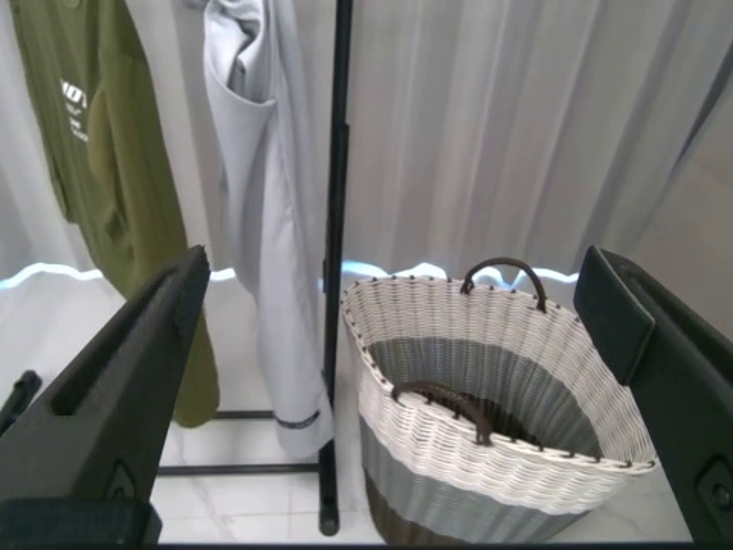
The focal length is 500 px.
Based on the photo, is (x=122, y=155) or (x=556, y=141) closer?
(x=122, y=155)

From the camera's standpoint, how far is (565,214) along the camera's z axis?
5.246ft

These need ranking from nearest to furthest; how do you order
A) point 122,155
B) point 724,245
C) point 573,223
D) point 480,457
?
point 122,155, point 480,457, point 724,245, point 573,223

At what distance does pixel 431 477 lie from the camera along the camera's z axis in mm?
742

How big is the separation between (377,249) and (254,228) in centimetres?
104.6

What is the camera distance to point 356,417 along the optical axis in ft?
3.90

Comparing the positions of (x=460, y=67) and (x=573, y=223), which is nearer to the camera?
(x=460, y=67)

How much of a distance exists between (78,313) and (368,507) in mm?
978

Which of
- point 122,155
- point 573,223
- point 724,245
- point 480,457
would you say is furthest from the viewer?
point 573,223

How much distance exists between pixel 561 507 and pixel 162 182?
2.238ft

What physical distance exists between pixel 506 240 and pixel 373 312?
32.93 inches

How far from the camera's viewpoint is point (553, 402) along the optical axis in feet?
3.08

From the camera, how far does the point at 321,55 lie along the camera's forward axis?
121.9 centimetres

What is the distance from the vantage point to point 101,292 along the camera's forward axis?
4.789 ft

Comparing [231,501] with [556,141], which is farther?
[556,141]

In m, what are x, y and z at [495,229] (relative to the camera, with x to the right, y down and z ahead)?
(0.414, -0.146, 1.605)

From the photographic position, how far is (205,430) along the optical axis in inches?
44.24

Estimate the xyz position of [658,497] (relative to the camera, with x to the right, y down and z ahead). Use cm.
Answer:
(65.6, 49.9, 110.9)

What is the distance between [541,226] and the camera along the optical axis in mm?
1620

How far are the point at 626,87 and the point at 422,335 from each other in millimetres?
949

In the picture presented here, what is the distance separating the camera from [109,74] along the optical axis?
0.49m

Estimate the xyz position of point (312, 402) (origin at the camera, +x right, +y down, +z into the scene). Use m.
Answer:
(-0.083, 0.192, 0.742)

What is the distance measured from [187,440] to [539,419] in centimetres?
76.0
